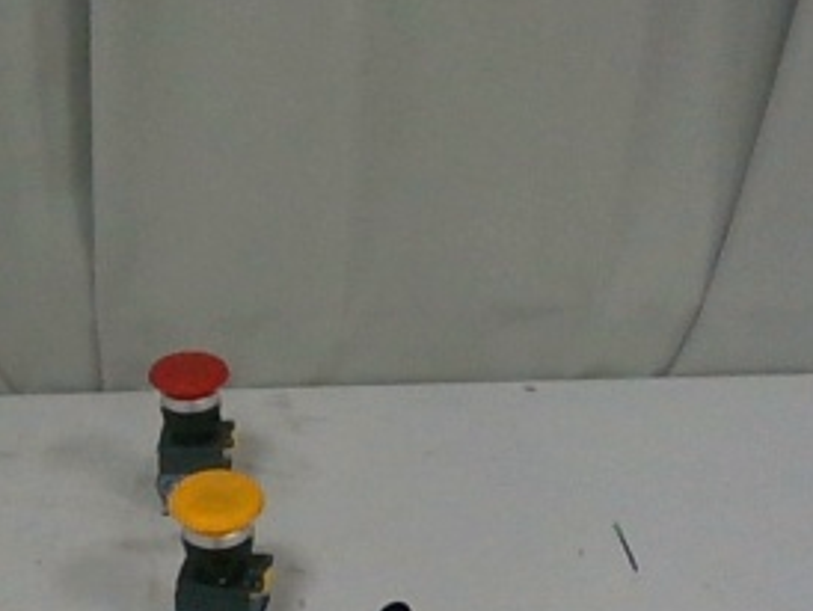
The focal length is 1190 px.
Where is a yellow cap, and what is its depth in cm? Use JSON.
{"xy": [215, 505], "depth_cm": 47.1}
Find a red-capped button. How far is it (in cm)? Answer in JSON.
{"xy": [188, 375], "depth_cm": 56.6}
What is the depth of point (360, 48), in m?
0.57
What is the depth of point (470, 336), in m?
0.68
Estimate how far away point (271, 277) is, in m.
0.66
